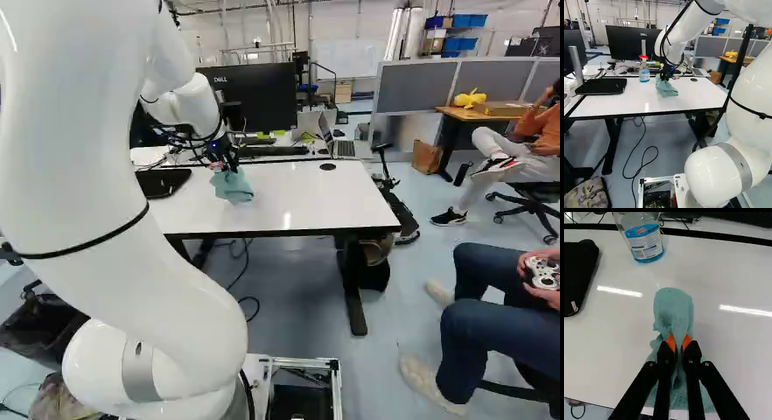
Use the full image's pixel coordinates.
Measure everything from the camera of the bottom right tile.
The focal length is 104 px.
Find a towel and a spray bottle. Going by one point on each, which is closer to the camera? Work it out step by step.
Towel: at (673, 309), depth ~ 14.6 cm
Spray bottle: at (644, 237), depth ~ 28.3 cm
Depths: 14.6 < 28.3
Answer: towel
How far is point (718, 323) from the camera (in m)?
0.32
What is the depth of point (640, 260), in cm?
35.5
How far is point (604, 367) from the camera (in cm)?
27.7
